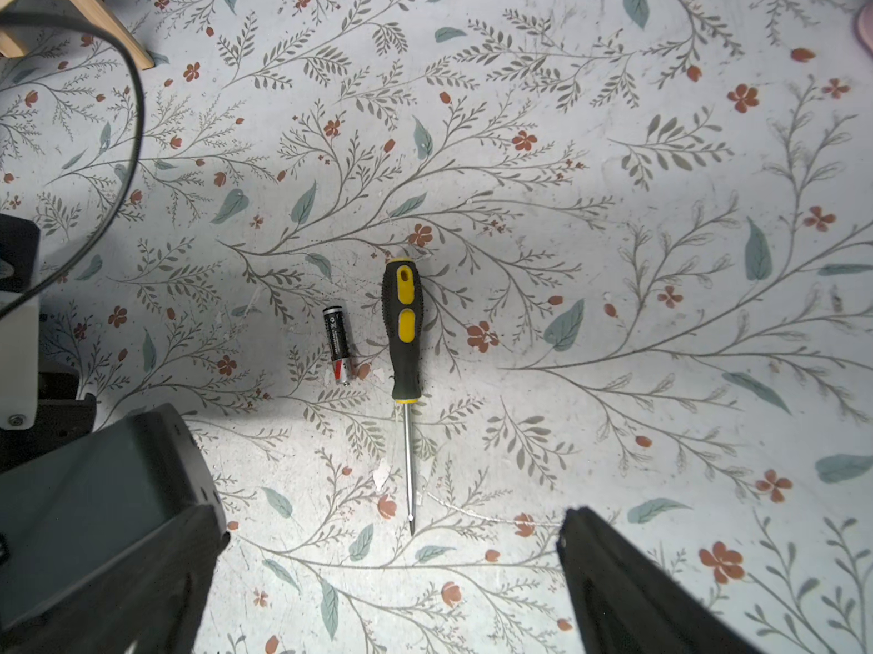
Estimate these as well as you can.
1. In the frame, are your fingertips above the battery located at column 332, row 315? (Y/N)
N
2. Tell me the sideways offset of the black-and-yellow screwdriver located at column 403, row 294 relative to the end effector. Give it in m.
0.005 meters to the right
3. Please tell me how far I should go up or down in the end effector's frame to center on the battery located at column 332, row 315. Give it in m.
0.023 meters down
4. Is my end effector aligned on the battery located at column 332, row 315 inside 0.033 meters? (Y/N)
N
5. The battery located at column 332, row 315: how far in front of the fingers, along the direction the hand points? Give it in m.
0.158 meters
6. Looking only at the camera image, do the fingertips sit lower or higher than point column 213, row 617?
higher
